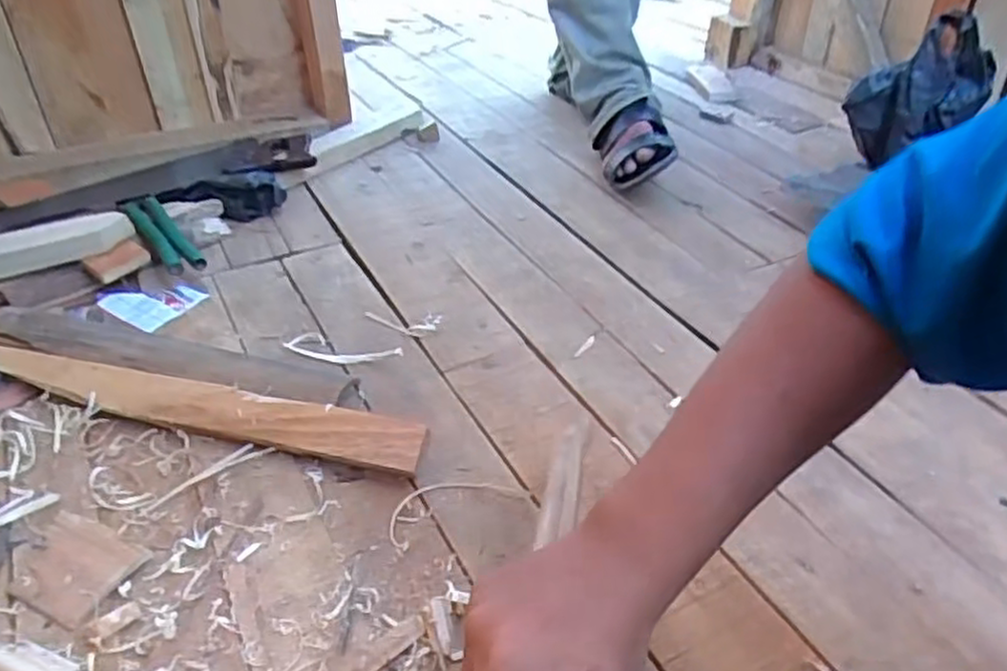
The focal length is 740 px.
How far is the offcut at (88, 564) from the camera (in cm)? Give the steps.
Edges: (109, 527), (30, 607)
Physical size ≈ 9.5 cm
Apparent size = √((109 − 30)² + (607 − 527)²) = 112 px
Distance from the camera = focal length × physical size / apparent size = 740 × 9.5 / 112 = 62.8 cm
